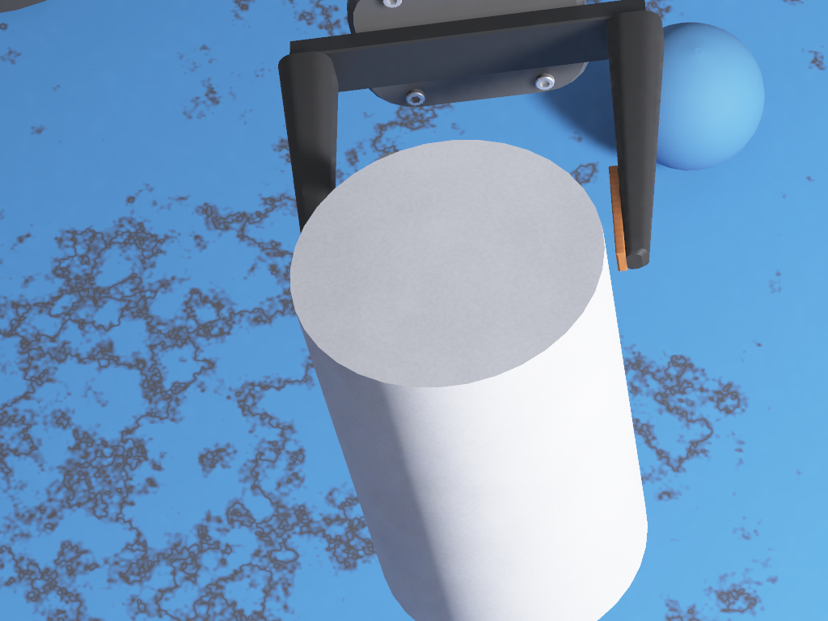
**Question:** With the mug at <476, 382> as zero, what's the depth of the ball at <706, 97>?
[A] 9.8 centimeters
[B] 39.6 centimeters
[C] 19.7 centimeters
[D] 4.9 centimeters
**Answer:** [B]

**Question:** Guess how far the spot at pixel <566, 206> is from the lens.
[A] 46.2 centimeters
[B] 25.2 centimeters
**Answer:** [A]

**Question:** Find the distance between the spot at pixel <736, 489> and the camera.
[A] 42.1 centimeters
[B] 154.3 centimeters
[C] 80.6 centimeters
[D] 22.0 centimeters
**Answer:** [C]

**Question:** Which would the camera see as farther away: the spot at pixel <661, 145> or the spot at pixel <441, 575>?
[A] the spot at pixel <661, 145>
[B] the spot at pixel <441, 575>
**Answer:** [A]

